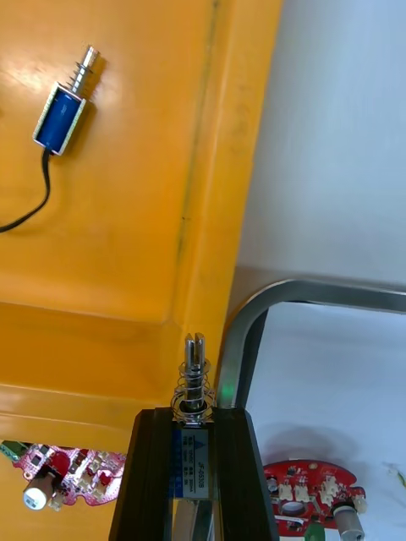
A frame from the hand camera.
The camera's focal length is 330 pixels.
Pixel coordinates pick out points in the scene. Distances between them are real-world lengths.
point-to-point distance the spot at pixel column 361, row 426–the spot at pixel column 118, row 14: 11.3 inches
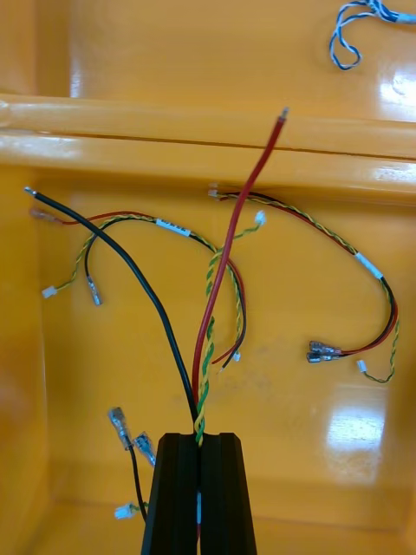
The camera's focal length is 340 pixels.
point-to-point distance the spot at pixel column 286, row 255–the spot at pixel column 249, row 265: 1.0 inches
